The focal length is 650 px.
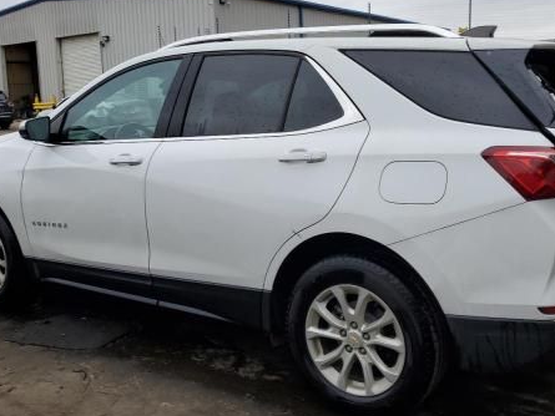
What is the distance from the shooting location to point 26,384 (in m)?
3.51

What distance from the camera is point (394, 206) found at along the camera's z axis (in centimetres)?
272

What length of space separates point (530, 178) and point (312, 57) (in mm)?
1228

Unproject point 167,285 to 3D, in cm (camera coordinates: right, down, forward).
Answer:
(-59, 42, 354)

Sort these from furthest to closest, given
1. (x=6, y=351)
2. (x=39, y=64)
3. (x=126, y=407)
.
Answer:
(x=39, y=64) > (x=6, y=351) > (x=126, y=407)

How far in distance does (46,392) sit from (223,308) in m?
1.01

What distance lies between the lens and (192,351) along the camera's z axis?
3.89 meters

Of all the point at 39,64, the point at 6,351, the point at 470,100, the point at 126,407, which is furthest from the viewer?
the point at 39,64

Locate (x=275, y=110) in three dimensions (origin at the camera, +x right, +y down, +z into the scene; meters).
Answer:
(-0.01, -0.49, 3.23)

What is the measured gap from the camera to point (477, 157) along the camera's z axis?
8.50ft

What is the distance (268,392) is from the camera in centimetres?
333

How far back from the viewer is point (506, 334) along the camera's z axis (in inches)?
101

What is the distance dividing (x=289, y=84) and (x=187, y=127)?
652mm

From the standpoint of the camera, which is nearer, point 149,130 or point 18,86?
point 149,130

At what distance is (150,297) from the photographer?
3.67 m

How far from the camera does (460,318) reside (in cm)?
262

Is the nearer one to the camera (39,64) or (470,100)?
(470,100)

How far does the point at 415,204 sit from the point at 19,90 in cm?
3675

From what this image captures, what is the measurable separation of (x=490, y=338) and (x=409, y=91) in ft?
3.66

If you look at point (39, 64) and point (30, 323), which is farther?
point (39, 64)

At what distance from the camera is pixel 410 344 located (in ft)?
8.94

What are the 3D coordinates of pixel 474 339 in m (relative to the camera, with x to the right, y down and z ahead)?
(0.80, 0.54, 2.62)

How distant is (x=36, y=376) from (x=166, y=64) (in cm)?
188
